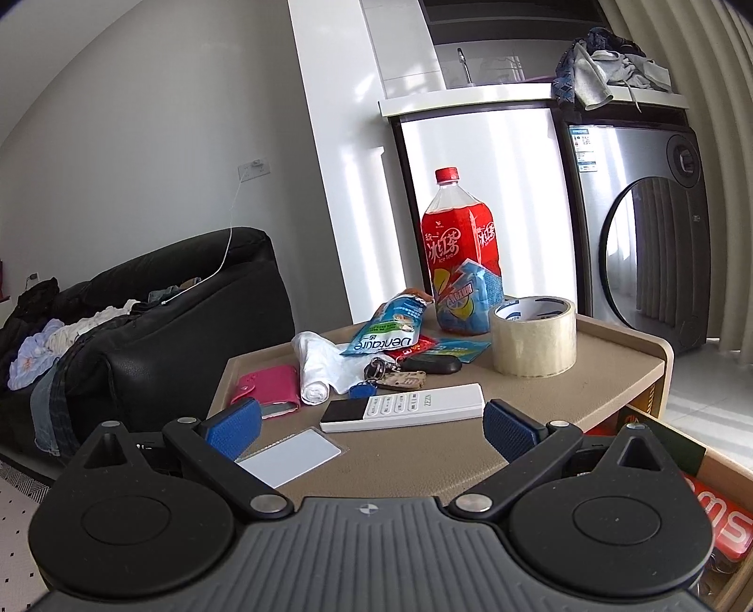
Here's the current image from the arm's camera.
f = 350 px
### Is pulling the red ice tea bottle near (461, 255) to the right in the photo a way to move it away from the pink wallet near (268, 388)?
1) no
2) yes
2)

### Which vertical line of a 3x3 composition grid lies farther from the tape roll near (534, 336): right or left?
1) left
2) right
1)

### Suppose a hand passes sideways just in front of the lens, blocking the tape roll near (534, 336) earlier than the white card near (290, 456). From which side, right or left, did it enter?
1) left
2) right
2)

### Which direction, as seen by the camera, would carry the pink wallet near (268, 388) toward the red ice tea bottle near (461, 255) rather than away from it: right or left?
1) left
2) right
2)

